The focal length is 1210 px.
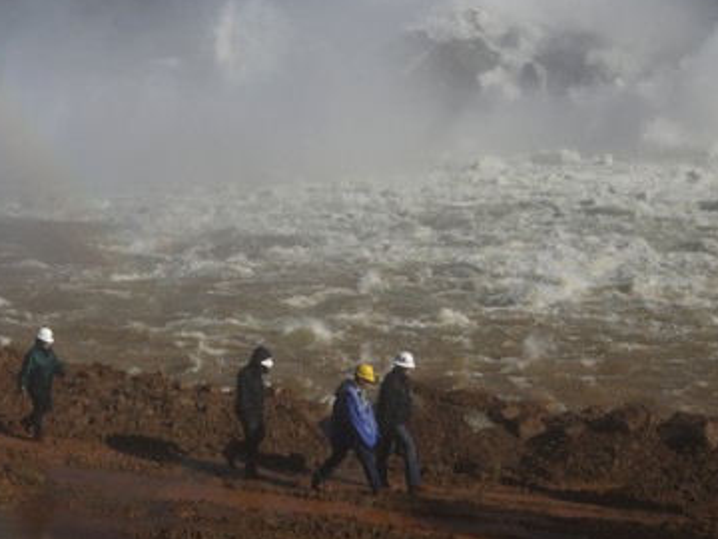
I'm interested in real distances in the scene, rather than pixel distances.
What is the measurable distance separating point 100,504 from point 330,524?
4.98ft

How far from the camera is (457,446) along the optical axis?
10.1 m

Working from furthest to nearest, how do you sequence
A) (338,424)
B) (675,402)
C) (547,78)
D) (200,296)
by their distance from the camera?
(547,78) > (200,296) > (675,402) > (338,424)

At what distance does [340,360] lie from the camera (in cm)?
1523

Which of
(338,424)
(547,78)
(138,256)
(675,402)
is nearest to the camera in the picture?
(338,424)

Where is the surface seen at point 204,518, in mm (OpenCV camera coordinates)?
(-982, 1591, 7658)

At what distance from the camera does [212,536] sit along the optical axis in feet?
23.9

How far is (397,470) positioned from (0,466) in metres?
3.09

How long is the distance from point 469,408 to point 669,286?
976cm

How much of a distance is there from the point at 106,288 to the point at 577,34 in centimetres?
2646

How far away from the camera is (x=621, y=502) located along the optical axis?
8998mm

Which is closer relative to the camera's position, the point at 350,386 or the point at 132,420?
the point at 350,386

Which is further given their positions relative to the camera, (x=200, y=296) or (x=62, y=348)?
(x=200, y=296)

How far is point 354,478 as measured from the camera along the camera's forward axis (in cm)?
914

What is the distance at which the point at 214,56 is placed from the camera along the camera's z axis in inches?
2034

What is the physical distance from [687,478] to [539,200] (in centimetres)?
1850

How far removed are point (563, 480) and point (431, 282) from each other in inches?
422

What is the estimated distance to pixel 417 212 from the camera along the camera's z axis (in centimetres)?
2685

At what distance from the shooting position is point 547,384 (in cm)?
1434

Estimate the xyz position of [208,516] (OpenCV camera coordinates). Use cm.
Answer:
(-96, 159, 771)

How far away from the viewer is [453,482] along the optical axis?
9.27m

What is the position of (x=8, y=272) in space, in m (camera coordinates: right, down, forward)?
(-6.37, 0.04, 21.50)

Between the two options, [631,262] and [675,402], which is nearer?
[675,402]
